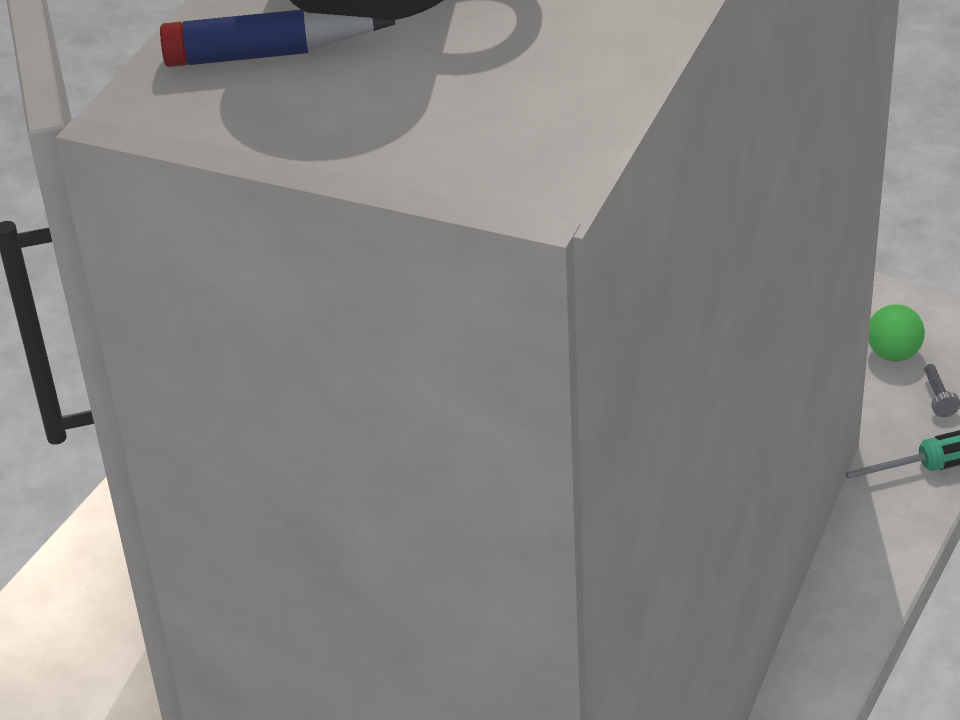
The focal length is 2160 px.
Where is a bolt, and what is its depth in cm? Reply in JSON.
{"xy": [942, 398], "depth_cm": 146.4}
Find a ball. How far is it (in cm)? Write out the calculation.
Location: (896, 332)
Edges: (894, 360), (899, 305)
Span in pixels = sqrt((899 - 894)^2 + (360 - 305)^2) = 55 px
Actual span ≈ 3.8 cm
Distance = focal length * actual span / span in pixels = 2160 * 3.8 / 55 = 149.2 cm
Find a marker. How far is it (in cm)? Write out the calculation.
Location: (258, 36)
Edges: (161, 45), (394, 22)
Span in pixels = sqrt((394 - 161)^2 + (45 - 22)^2) = 234 px
Actual span ≈ 9.1 cm
Distance = focal length * actual span / span in pixels = 2160 * 9.1 / 234 = 84.0 cm
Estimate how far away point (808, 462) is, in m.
1.287
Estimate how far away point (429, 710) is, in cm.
95.8
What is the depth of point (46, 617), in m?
1.379
